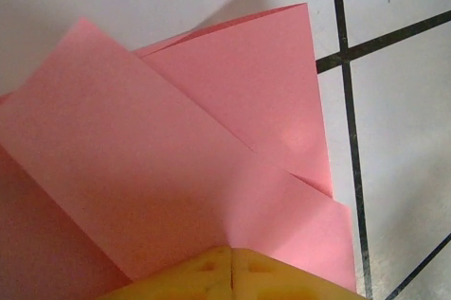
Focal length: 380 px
Calculate the tool-frame translation, excluding approach, that aligns the gripper with the paper at column 158, row 183. Use mm. left: 15, up: 27
the depth at the paper at column 158, row 183 in mm? 80
